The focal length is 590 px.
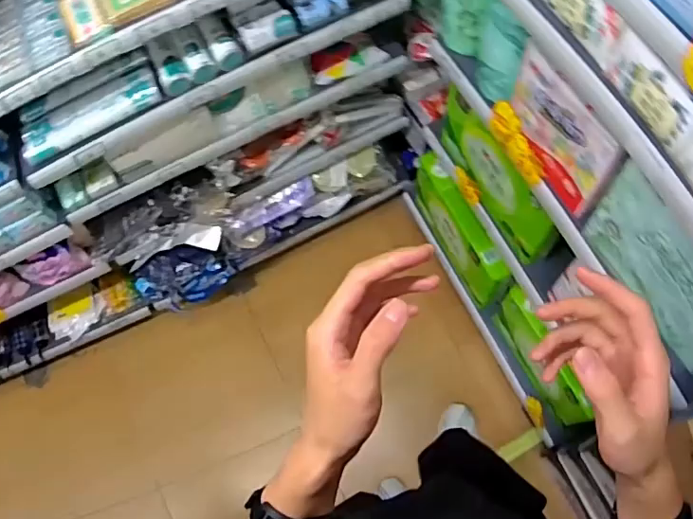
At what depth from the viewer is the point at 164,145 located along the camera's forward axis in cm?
120.9

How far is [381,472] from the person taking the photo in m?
1.65

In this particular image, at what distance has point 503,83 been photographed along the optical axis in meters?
1.02

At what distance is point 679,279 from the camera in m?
0.80

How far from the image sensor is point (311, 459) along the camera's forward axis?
39.1 centimetres

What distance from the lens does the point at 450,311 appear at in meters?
1.75

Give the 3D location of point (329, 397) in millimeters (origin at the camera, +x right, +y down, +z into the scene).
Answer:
(-11, 91, 376)

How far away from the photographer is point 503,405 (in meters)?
1.59

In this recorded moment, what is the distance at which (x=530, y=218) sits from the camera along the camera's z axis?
1.20m

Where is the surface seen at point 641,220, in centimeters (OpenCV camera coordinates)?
(44.1, -4.5, 79.8)

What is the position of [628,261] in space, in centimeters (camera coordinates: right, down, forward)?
(46.3, 1.6, 88.9)

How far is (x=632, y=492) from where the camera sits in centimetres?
36.5
